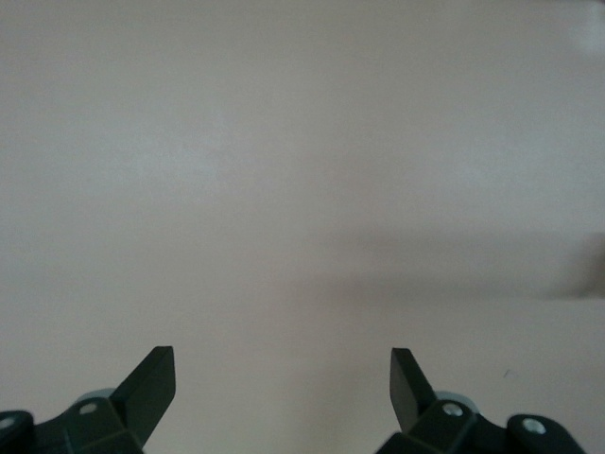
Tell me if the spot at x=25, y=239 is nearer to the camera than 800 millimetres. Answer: Yes.
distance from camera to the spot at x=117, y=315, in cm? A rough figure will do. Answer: 64 centimetres.
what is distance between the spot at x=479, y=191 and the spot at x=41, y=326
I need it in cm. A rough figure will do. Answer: 80 centimetres.
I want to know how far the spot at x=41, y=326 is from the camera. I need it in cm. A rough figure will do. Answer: 64 centimetres.
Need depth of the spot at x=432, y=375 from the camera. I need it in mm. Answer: 668 millimetres.
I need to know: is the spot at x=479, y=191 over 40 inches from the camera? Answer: No.
